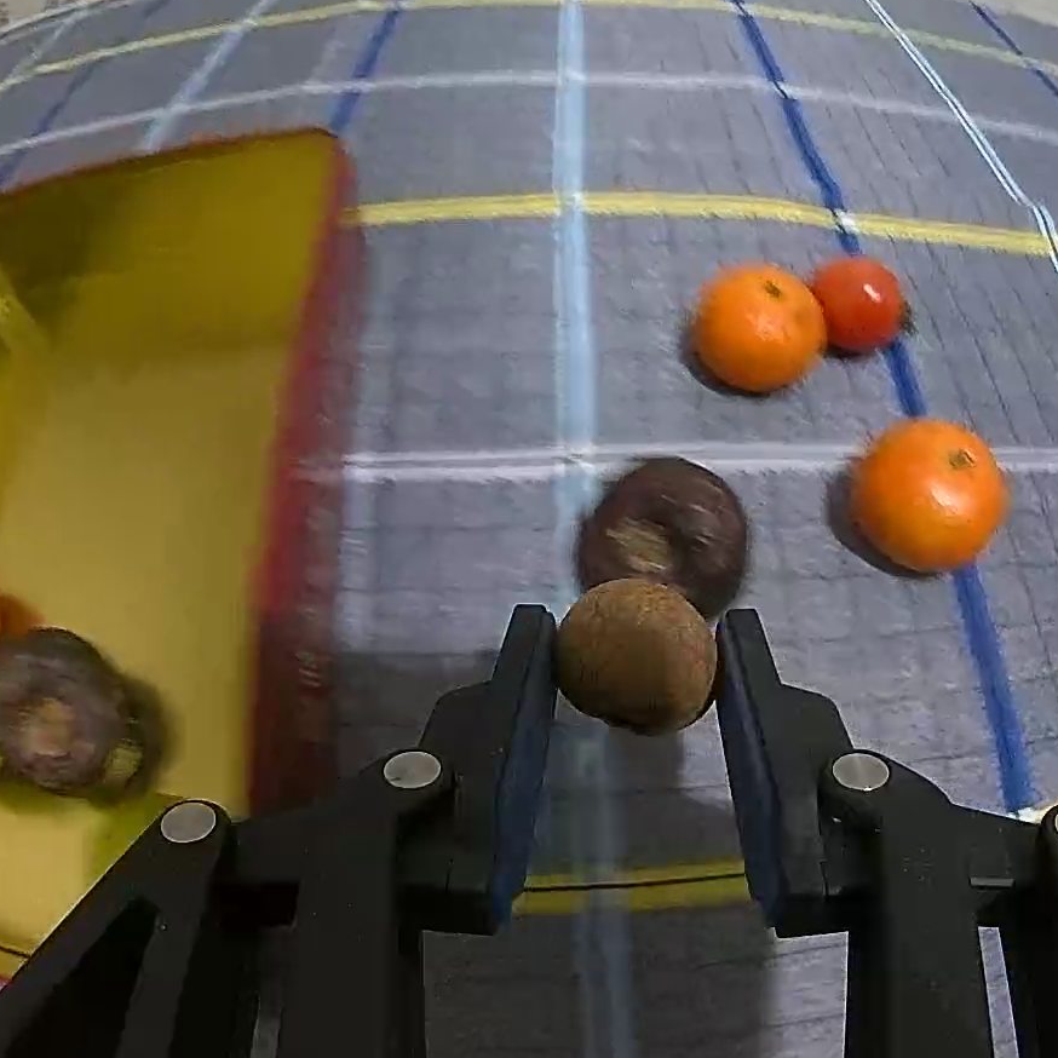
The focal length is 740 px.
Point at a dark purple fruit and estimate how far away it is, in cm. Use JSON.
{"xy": [55, 712], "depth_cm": 12.1}
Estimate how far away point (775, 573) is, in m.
0.186
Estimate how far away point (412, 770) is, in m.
0.074
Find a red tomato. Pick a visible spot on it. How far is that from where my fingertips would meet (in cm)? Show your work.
Where the fingertips would meet: pixel (628, 628), depth ≈ 13.1 cm
Red tomato: pixel (860, 303), depth ≈ 21.4 cm
Ahead = object depth − fingertip depth = 21.4 − 13.1 = 8.3 cm
Right of the fingertips ≈ 7.0 cm
Down from the fingertips ≈ -7.4 cm
Total distance = √(ahead² + right² + down²) = √(8.3² + 7.0² + (-7.4)²) = 13.1 cm
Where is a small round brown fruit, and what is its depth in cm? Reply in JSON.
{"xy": [636, 654], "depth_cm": 10.3}
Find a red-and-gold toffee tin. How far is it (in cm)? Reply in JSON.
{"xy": [61, 391], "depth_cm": 19.9}
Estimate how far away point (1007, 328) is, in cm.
24.8
